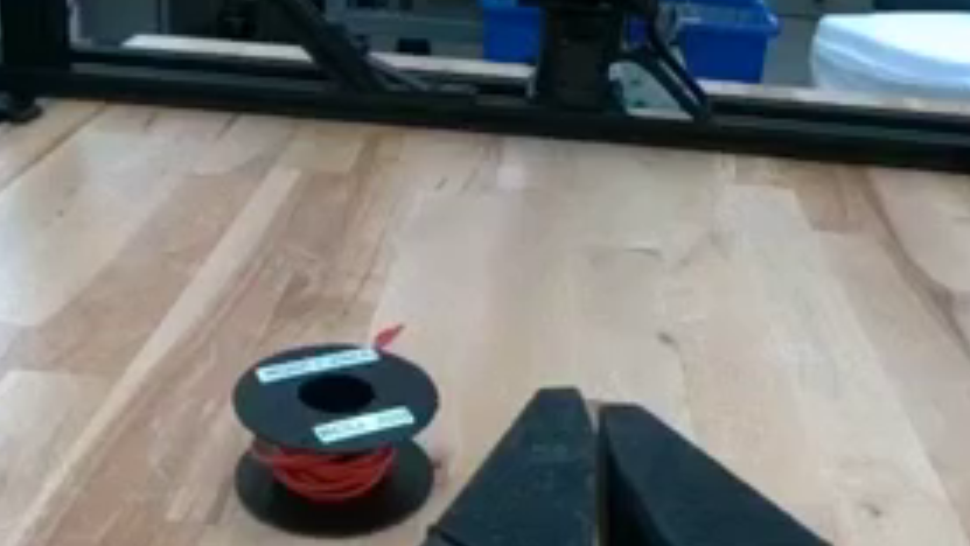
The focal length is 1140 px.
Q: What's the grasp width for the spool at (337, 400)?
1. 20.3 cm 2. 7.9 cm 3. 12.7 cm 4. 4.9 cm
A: 4
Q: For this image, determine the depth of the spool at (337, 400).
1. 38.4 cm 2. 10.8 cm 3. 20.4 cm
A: 1
